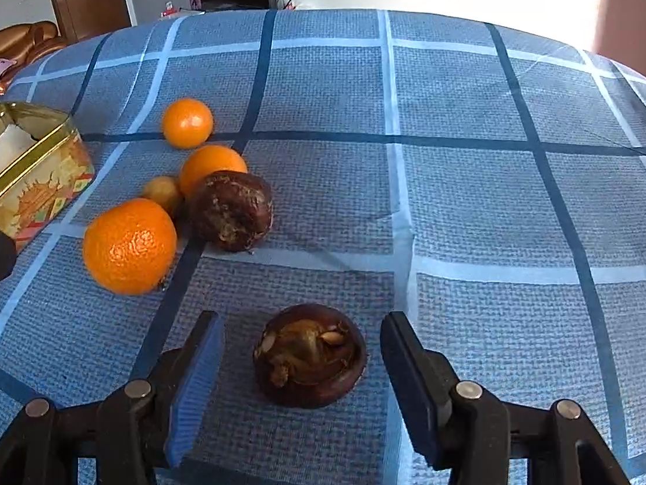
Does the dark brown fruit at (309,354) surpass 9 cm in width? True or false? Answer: false
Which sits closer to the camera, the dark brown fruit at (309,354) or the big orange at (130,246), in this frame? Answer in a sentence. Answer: Of the dark brown fruit at (309,354) and the big orange at (130,246), the camera is closer to the dark brown fruit.
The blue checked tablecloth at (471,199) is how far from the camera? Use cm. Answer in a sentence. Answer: Measured from the camera, the blue checked tablecloth at (471,199) is 18.7 cm away.
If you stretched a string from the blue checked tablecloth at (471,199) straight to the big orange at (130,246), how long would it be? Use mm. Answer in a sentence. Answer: The segment joining the blue checked tablecloth at (471,199) and the big orange at (130,246) has a length of 177 mm.
